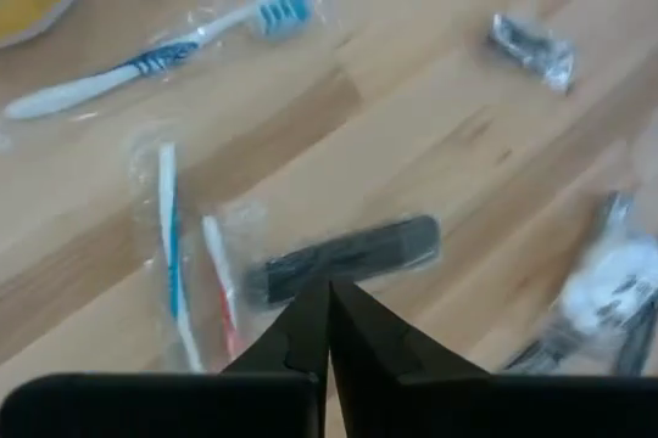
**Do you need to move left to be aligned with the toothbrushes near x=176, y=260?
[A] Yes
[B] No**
A

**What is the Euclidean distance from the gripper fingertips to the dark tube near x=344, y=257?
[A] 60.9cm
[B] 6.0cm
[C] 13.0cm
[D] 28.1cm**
C

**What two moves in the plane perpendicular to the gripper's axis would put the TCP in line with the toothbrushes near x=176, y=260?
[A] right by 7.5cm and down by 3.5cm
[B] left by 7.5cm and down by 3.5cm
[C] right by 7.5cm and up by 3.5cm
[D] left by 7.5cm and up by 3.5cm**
B

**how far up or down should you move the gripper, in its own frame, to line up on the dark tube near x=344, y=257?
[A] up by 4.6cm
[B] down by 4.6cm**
B

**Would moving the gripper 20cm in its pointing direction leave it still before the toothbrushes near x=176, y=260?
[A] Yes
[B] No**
B

